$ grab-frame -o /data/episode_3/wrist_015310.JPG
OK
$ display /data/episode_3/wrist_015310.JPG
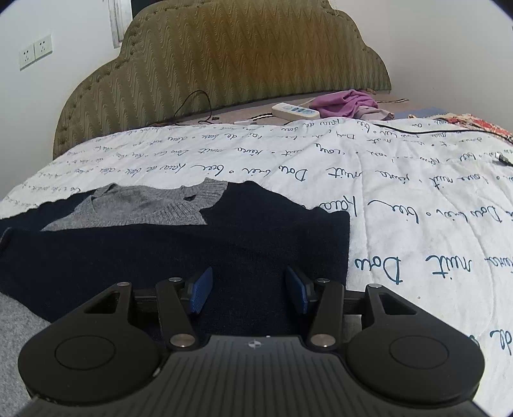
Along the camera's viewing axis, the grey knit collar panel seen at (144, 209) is 22cm out.
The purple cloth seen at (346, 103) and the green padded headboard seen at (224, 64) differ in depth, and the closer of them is the purple cloth.
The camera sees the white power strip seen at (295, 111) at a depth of 65cm.
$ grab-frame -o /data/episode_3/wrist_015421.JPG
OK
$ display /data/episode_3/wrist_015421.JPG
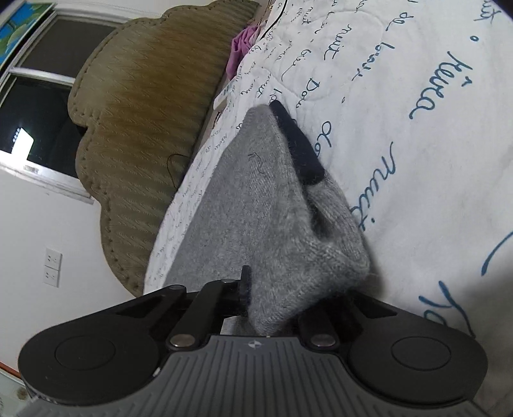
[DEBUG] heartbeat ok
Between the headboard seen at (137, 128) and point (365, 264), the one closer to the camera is point (365, 264).
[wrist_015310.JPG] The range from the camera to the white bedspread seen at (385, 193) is 21cm.
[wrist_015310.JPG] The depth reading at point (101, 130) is 74cm.
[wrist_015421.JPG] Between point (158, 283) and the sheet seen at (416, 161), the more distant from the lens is point (158, 283).
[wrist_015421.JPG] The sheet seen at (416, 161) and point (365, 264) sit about 5cm from each other.
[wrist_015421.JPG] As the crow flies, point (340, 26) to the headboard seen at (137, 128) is 104cm.
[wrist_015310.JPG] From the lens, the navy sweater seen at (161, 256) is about 15cm away.
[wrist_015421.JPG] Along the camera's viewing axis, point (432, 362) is 4cm out.
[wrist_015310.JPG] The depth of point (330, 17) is 95cm.
